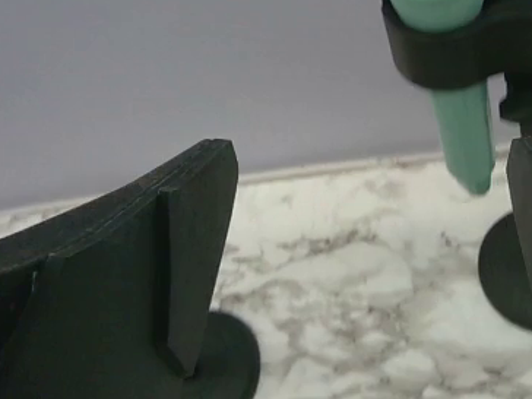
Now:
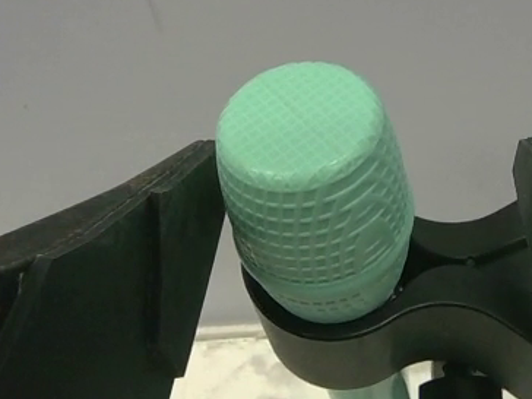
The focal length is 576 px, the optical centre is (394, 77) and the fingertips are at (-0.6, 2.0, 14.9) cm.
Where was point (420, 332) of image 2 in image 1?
[496, 44]
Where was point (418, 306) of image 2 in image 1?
[495, 21]
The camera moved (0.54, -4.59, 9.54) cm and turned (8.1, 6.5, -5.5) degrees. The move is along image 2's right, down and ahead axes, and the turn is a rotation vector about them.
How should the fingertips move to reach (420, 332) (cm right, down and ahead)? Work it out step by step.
Same point in image 1: (496, 44)
Lens distortion: small
Without the rotation = (496, 44) rotated by (-8.1, -6.5, 5.5) degrees = (429, 132)
Shift in y = 132 - 332 = -200 px
Pixels from centre = 132 - 77 = 55 px
Depth = (focal length * move down - pixels from centre * move ahead) / shift = (576 * (-4.59) - 55 * 9.54) / (-200) = (-2643.84 - 524.7) / (-200) = -3168.54 / (-200) = 15.8 cm
Right of the camera = (x - centre x) * depth / focal length = (420 - 394) * 15.8 / 576 = 0.7 cm
Down from the camera = (y - centre y) * depth / focal length = (332 - 77) * 15.8 / 576 = 7.0 cm
Offset = (right, down, depth) - fingertips = (0.7, 7.0, 15.8) - (-0.6, 2.0, 14.9) = (1.3, 5.0, 0.9) cm
Between the fingers? no
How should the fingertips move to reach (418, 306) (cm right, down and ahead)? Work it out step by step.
Same point in image 1: (495, 21)
Lens distortion: small
Without the rotation = (495, 21) rotated by (-8.1, -6.5, 5.5) degrees = (429, 109)
Shift in y = 109 - 306 = -197 px
Pixels from centre = 109 - 77 = 32 px
Depth = (focal length * move down - pixels from centre * move ahead) / shift = (576 * (-4.59) - 32 * 9.54) / (-197) = (-2643.84 - 305.28) / (-197) = -2949.12 / (-197) = 15.0 cm
Right of the camera = (x - centre x) * depth / focal length = (418 - 394) * 15.0 / 576 = 0.6 cm
Down from the camera = (y - centre y) * depth / focal length = (306 - 77) * 15.0 / 576 = 6.0 cm
Offset = (right, down, depth) - fingertips = (0.6, 6.0, 15.0) - (-0.6, 2.0, 14.9) = (1.2, 4.0, 0.1) cm
Between the fingers? no
